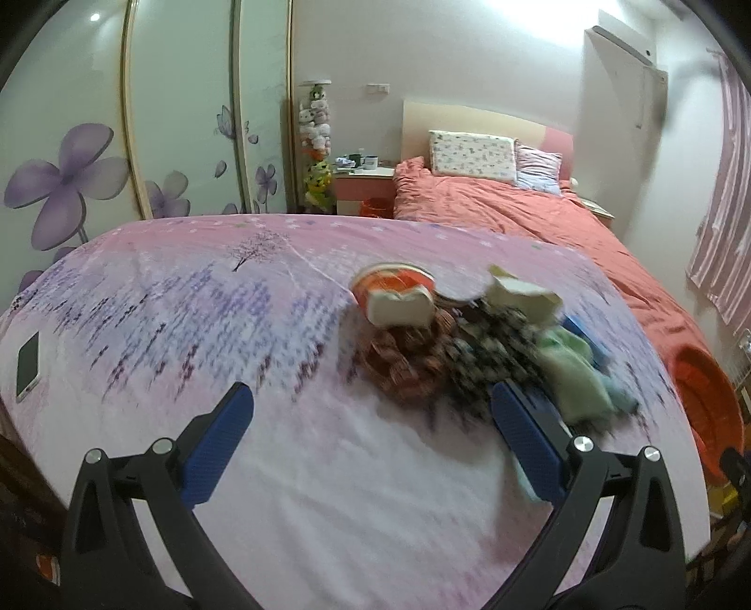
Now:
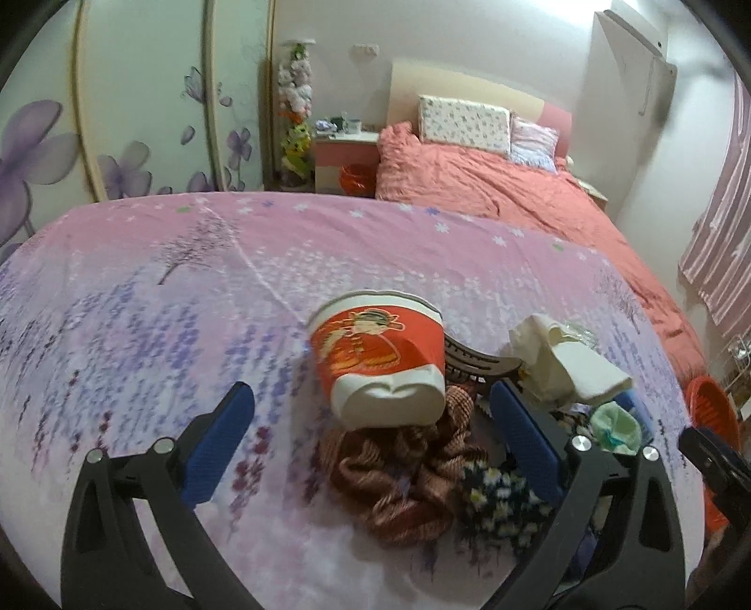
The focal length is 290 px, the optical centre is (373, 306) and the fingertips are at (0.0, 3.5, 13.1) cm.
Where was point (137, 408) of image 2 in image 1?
[223, 340]
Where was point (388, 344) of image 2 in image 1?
[399, 280]
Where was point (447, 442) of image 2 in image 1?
[437, 338]
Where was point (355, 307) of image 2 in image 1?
[379, 269]
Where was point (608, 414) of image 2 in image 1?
[556, 334]
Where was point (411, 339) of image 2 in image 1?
[411, 278]
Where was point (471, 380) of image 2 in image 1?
[453, 309]
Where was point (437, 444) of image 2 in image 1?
[432, 341]
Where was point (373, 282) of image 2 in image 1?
[390, 262]
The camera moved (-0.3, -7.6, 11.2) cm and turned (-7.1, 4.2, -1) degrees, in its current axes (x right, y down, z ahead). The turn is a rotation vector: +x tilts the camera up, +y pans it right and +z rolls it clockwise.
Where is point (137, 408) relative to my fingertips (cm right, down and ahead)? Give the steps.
Match in image 1: (223, 340)
Lens distortion: too large to triangulate
Depth by eye ~ 14.8 cm
Right of the camera ~ -17.3 cm
Down from the camera ~ 7.5 cm
From the fingertips = (right, down, depth) - fingertips = (-17.3, 7.5, 14.8) - (0.0, 3.5, 13.1) = (-17.3, 4.0, 1.7) cm
Between the fingers? no
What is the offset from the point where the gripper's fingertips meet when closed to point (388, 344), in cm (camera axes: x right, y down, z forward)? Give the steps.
Match in image 1: (399, 280)
Lens distortion: small
Without the rotation = (399, 280) rotated by (7.1, -4.2, 1) degrees = (379, 244)
Shift in y = 244 - 344 = -100 px
Pixels from centre = 244 - 306 = -62 px
Depth = (focal length * move down - pixels from centre * move ahead) / shift = (290 * (-7.6) - (-62) * 11.2) / (-100) = (-2204 - (-694.4)) / (-100) = -1509.6 / (-100) = 15.1 cm
Right of the camera = (x - centre x) * depth / focal length = (388 - 373) * 15.1 / 290 = 0.8 cm
Down from the camera = (y - centre y) * depth / focal length = (344 - 306) * 15.1 / 290 = 2.0 cm
From the fingertips = (right, down, depth) - fingertips = (0.8, 2.0, 15.1) - (0.0, 3.5, 13.1) = (0.8, -1.5, 2.0) cm
Between the fingers? no
